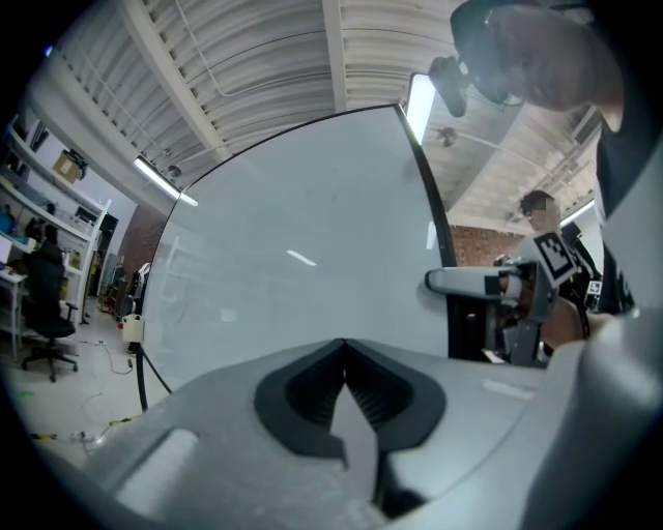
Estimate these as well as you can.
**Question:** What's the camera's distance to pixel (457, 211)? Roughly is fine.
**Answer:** ~186 cm

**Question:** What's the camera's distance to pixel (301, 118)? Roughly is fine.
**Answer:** ~109 cm

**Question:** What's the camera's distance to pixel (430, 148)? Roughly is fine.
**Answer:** ~124 cm

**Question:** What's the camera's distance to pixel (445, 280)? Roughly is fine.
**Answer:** ~14 cm

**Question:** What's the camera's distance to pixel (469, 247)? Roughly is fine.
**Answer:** ~165 cm

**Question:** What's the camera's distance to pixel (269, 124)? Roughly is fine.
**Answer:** ~112 cm

